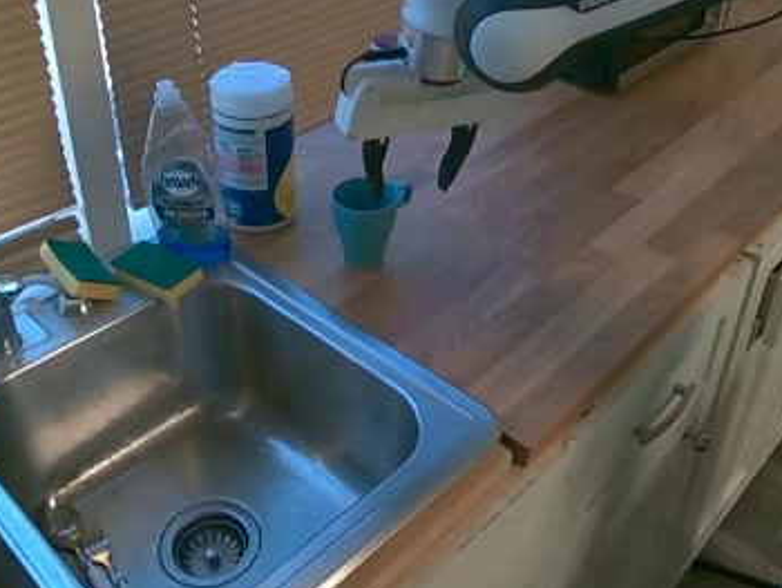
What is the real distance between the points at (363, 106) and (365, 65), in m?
0.041
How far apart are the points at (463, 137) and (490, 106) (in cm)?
4.8
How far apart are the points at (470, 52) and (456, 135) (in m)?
0.241
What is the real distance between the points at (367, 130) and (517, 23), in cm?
23.8
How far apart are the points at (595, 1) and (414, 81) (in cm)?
24.2
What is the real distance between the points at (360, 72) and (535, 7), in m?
0.220
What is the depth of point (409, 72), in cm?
90.4
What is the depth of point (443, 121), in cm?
95.9
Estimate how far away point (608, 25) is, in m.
0.712
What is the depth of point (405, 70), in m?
0.903
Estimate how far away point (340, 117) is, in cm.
92.6
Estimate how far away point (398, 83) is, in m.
0.903
